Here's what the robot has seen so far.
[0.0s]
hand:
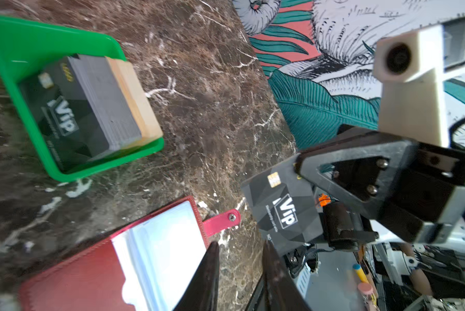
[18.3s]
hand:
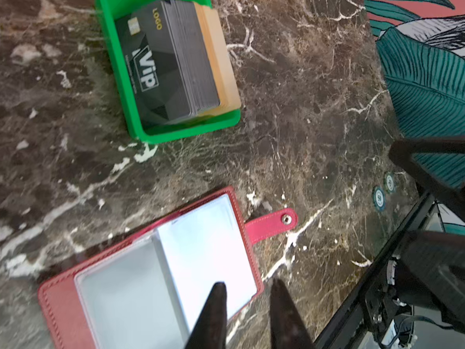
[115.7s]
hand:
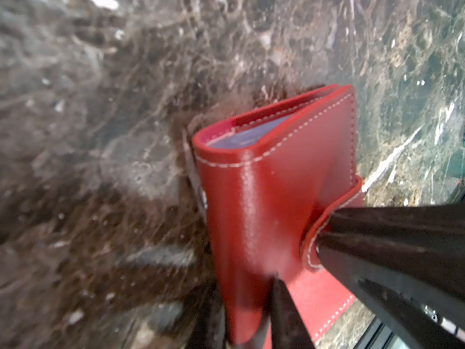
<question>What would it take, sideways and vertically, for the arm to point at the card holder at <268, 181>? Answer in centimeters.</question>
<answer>0.7 centimetres to the right, 4.6 centimetres up.</answer>
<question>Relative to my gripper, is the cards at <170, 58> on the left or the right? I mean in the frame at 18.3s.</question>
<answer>Left.</answer>
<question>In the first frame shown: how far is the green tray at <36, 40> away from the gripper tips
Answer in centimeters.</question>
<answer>23.7 centimetres.</answer>
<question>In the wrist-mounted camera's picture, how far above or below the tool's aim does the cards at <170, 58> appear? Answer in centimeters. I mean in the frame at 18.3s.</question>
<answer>5.1 centimetres up.</answer>
